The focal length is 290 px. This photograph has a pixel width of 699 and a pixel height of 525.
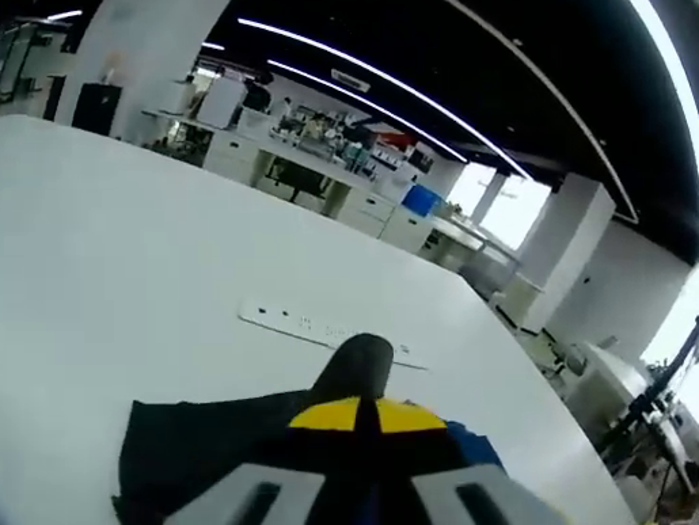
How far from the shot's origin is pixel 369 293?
57.5cm

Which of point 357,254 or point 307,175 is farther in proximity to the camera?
point 307,175

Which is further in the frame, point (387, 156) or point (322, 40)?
point (387, 156)

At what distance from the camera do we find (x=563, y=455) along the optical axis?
0.323 m

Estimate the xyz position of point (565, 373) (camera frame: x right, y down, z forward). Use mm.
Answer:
(2093, 1051, 2042)

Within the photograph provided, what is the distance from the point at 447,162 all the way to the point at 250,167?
18.611ft

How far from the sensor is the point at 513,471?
0.266 m

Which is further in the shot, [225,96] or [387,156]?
[387,156]

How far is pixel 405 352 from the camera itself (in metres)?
0.441

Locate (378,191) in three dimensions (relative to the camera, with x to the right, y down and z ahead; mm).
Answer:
(239, -603, 2388)

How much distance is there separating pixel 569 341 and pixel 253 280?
202.69 inches

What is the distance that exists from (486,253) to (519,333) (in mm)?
1782

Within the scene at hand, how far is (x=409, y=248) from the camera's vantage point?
2.468 metres

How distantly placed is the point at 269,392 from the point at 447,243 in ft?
10.646

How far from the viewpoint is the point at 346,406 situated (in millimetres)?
98

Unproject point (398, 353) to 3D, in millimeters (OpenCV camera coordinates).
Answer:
(76, 142, 429)

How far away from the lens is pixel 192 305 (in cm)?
31.3

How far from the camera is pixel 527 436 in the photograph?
13.73 inches

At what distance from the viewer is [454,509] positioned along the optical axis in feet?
0.134

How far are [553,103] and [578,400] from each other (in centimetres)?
328.0

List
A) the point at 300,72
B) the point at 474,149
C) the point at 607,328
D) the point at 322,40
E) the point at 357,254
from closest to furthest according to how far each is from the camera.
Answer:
the point at 357,254
the point at 607,328
the point at 322,40
the point at 300,72
the point at 474,149

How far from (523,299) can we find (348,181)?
282.9cm

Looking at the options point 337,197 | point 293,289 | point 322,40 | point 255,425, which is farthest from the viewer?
point 322,40
